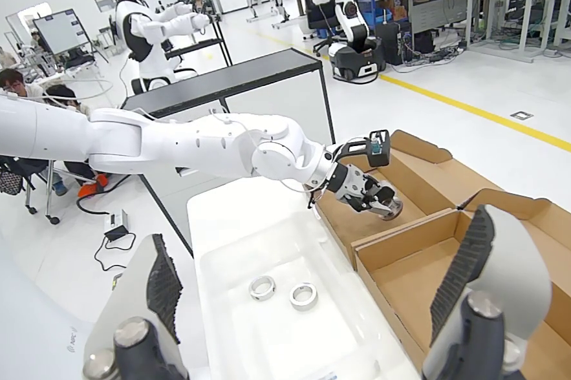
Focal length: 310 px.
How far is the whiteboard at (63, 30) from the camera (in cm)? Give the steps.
Physical span: about 52.4 cm
Opposite edges: (43, 37), (81, 24)
Span in the image = sqrt((81 - 43)^2 + (37 - 24)^2) = 40 px
Distance = focal length * physical span / span in the image = 310 * 52.4 / 40 = 406.1 cm
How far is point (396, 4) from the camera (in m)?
3.921
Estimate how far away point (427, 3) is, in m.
3.639
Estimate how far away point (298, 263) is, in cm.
62.7
